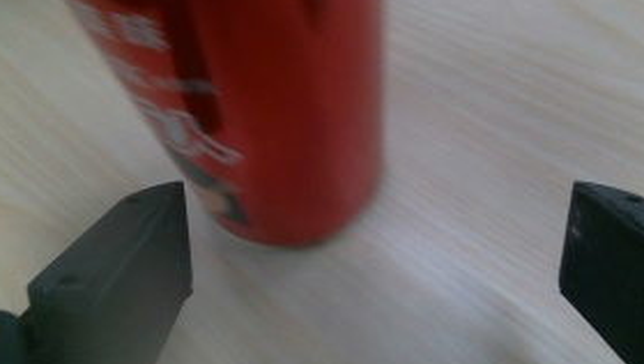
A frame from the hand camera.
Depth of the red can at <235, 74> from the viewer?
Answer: Around 0.091 m.
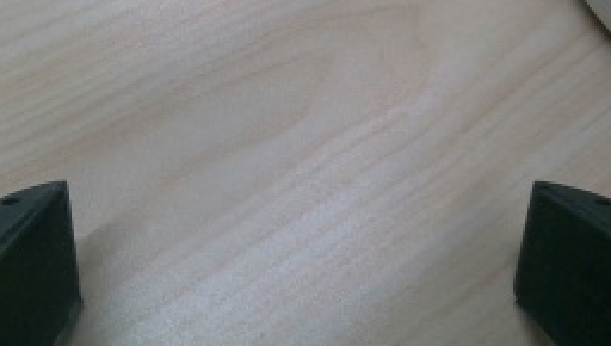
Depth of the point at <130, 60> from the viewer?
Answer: Around 0.129 m.
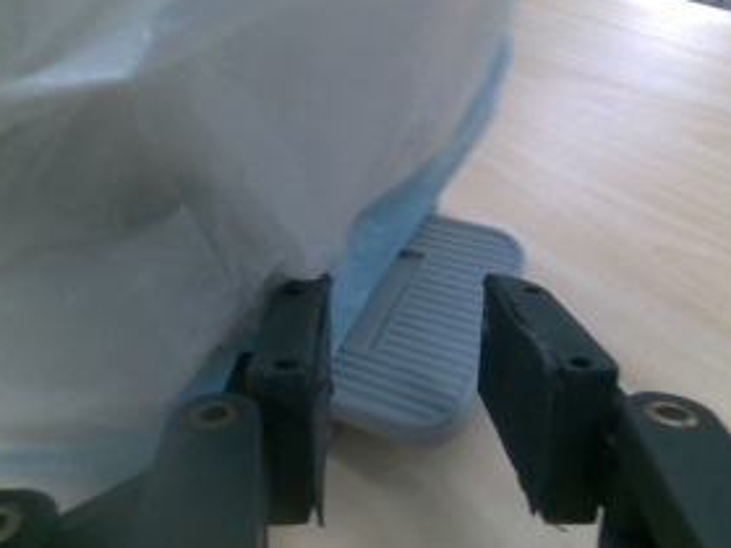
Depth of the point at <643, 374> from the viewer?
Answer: Around 0.164 m.
